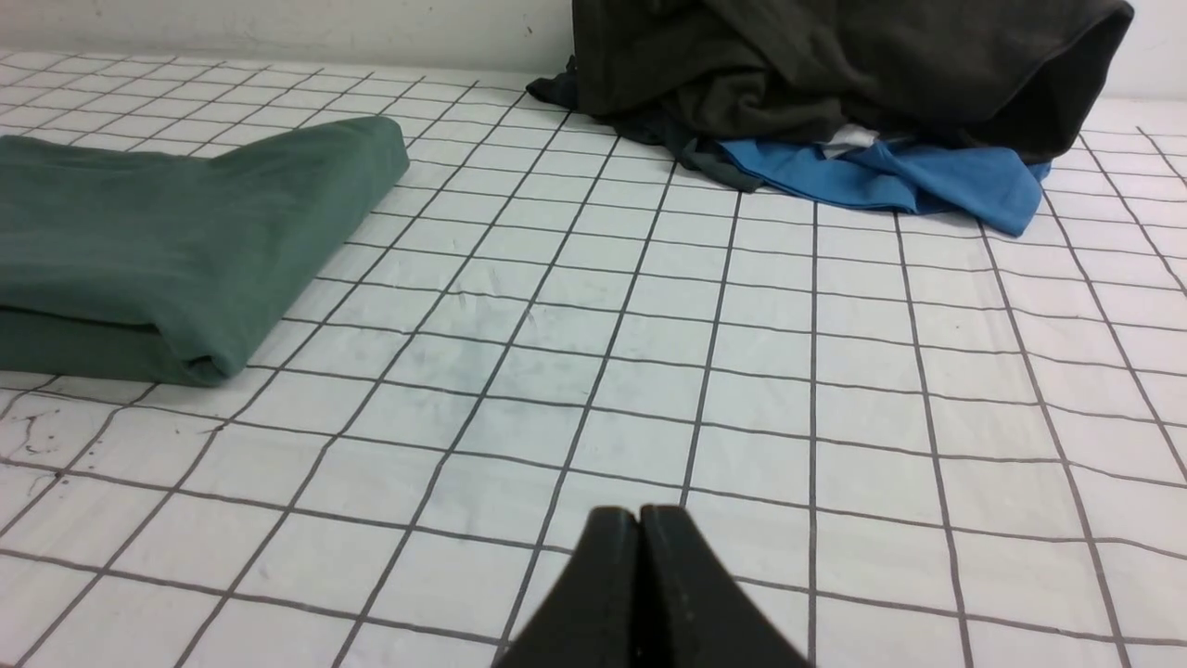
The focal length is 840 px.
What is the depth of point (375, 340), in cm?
39.7
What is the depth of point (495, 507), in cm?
31.3
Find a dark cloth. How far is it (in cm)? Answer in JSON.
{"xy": [978, 72], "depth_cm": 54.2}
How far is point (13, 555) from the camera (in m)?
0.298
